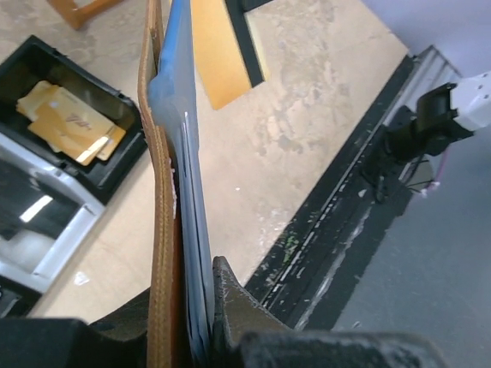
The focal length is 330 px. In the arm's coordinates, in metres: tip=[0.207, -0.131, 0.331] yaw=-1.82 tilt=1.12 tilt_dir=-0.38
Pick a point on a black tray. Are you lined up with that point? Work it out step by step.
Black tray: pixel (34, 62)
Where the gripper would land, going straight down: (148, 288)
Error right in the picture ≈ -0.159 m
Error up in the picture ≈ 0.268 m
Picture right, in the arm's axes = (cos(yaw), sin(yaw)) = (cos(-1.82), sin(-1.82)) = (-0.247, -0.969)
Picture up, in the arm's axes = (-sin(yaw), cos(yaw)) = (0.969, -0.247)
Move = error right × picture right + error up × picture up = -0.159 × (-0.247, -0.969) + 0.268 × (0.969, -0.247) = (0.299, 0.088) m
Target = tip + move = (0.207, -0.131) + (0.299, 0.088) = (0.506, -0.043) m
Length of the move = √(0.299² + 0.088²) = 0.312 m
Lined up (within 0.02 m)? 0.312 ≥ 0.02, so no
